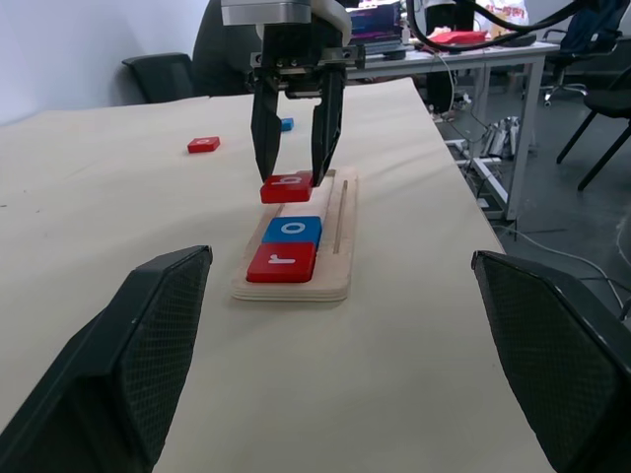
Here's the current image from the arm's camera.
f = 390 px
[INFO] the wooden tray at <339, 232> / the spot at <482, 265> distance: 167mm
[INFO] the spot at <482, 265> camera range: 97mm
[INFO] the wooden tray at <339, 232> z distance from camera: 262mm
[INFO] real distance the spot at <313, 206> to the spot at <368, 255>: 71mm
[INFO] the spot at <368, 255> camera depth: 253mm
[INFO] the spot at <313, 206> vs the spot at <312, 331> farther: the spot at <313, 206>
